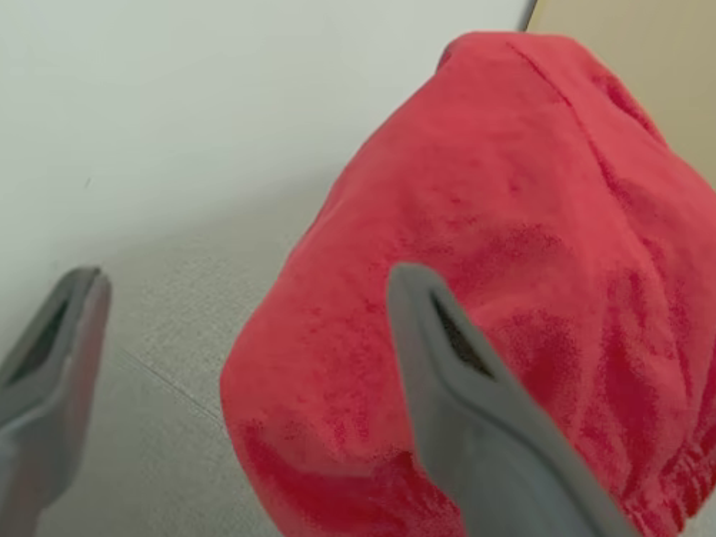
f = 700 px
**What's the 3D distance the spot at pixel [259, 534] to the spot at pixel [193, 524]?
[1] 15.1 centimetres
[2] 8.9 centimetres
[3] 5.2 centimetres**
[3] 5.2 centimetres

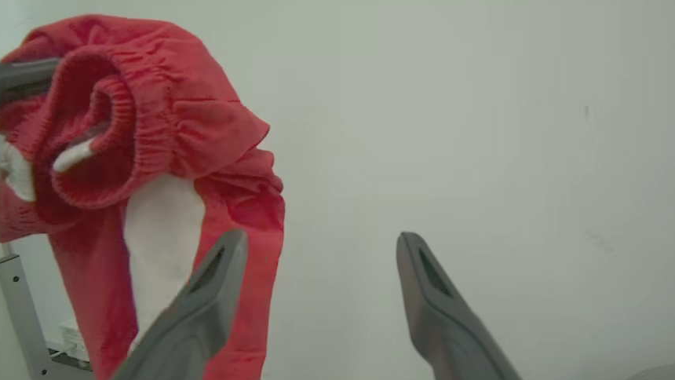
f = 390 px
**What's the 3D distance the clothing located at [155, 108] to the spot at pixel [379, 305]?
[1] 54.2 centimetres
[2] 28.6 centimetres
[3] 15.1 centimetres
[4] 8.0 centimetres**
[1] 54.2 centimetres

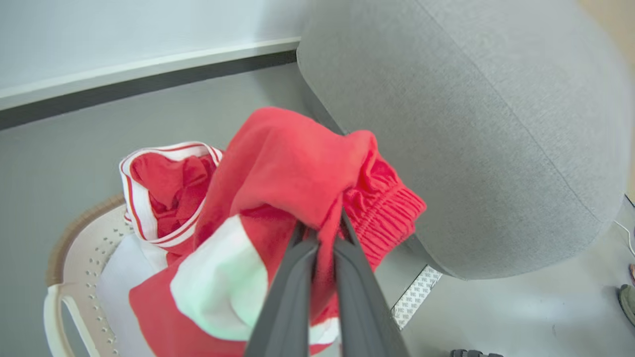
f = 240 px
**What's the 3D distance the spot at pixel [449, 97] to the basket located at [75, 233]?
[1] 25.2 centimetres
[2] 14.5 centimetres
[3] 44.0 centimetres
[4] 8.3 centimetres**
[3] 44.0 centimetres

